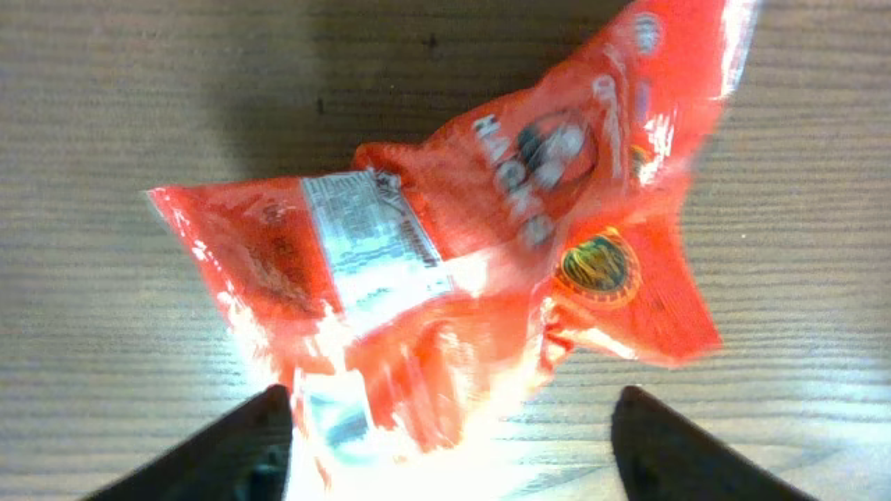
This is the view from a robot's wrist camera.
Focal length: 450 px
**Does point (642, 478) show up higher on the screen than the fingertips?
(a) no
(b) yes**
a

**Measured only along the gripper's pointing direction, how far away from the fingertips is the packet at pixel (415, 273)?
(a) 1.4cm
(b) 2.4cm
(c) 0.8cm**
b

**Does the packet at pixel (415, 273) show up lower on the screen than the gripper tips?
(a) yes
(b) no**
b

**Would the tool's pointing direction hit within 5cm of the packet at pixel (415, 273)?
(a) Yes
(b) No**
a

